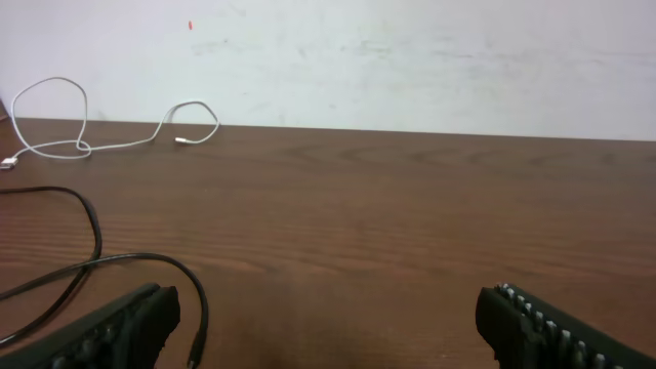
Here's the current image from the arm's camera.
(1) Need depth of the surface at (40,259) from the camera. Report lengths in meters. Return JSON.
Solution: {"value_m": 0.318}
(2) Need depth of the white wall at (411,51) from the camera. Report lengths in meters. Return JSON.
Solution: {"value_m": 0.547}
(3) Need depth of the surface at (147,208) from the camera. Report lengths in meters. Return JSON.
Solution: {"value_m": 0.394}
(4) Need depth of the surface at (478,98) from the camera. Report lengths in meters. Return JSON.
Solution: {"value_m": 0.590}
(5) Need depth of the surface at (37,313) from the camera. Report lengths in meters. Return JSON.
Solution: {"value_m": 0.270}
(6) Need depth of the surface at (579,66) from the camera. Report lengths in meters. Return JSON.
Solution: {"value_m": 0.562}
